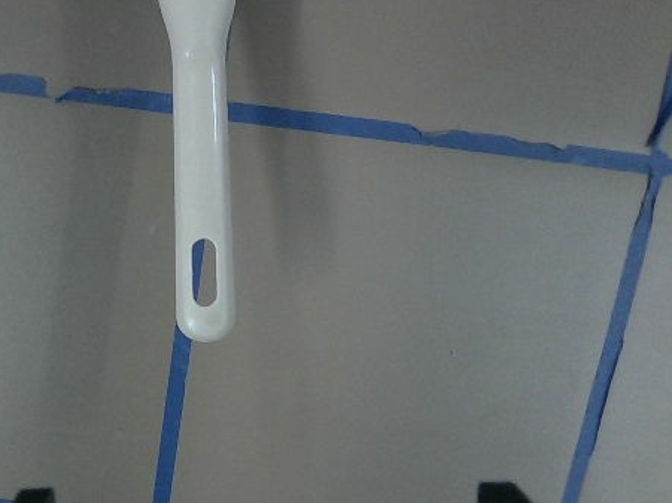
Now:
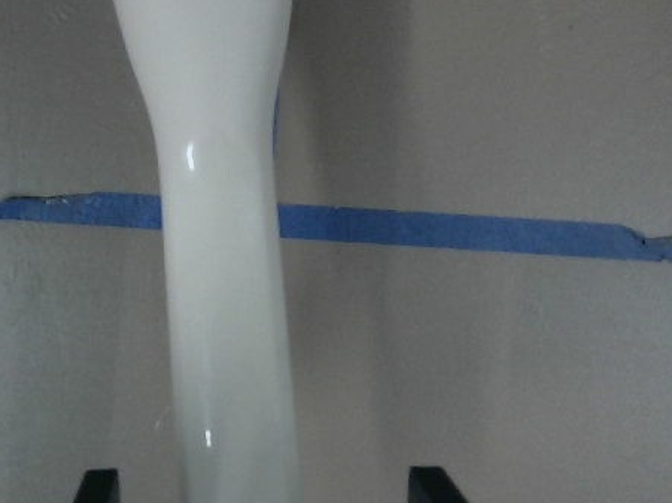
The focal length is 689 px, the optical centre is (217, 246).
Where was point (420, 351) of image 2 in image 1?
[301, 191]
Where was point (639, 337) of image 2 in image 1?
[419, 188]
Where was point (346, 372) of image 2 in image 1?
[260, 201]
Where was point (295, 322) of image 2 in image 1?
[233, 170]
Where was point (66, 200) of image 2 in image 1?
[108, 92]
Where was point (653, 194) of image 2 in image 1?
[426, 108]
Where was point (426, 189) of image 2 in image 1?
[307, 98]
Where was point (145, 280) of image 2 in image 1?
[150, 142]
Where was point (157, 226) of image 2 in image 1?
[159, 109]
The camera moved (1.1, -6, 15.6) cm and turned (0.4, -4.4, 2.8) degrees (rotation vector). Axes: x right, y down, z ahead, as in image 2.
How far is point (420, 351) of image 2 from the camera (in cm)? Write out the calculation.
Same point in image 1: (301, 191)
Lens distortion: small
Without the rotation = (301, 191) rotated by (-0.4, 4.4, -2.8) degrees = (353, 190)
Parallax in y = 190 - 351 = -161 px
Pixels from centre = 190 - 246 = -56 px
Depth = (focal length * move down - pixels from centre * move ahead) / parallax = (689 * (-6) - (-56) * 15.6) / (-161) = (-4134 - (-873.6)) / (-161) = -3260.4 / (-161) = 20.3 cm
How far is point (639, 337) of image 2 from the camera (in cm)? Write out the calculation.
Same point in image 1: (419, 188)
Lens distortion: small
Without the rotation = (419, 188) rotated by (-0.4, 4.4, -2.8) degrees = (475, 180)
Parallax in x = 475 - 639 = -164 px
Pixels from centre = 475 - 217 = 258 px
Depth = (focal length * move right - pixels from centre * move ahead) / parallax = (689 * 1.1 - 258 * 15.6) / (-164) = (757.9 - 4024.8) / (-164) = -3266.9 / (-164) = 19.9 cm
